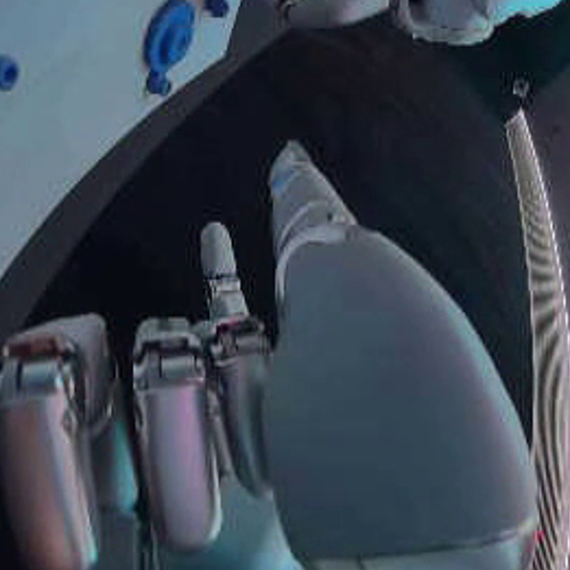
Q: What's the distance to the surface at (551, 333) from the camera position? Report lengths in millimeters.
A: 1154 millimeters.
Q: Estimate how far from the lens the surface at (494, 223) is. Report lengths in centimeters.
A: 141.3 centimeters.
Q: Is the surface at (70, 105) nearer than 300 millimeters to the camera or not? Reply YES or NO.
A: YES.
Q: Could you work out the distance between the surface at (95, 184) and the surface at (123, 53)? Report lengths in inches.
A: 4.8 inches.
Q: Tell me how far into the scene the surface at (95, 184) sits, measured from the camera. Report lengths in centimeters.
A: 26.7 centimeters.
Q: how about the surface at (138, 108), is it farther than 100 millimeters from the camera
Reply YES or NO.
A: YES.
